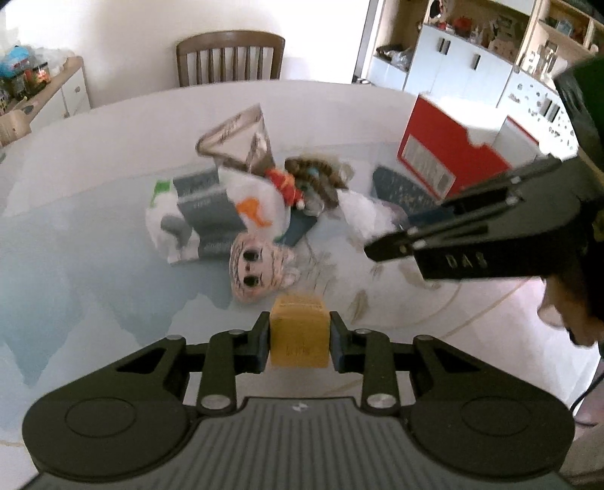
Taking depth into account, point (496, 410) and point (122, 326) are 0.241m apart.
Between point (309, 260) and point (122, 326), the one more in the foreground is point (122, 326).
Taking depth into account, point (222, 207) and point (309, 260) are 0.092m apart.
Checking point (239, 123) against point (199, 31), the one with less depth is point (239, 123).
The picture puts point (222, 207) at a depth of 0.220m.
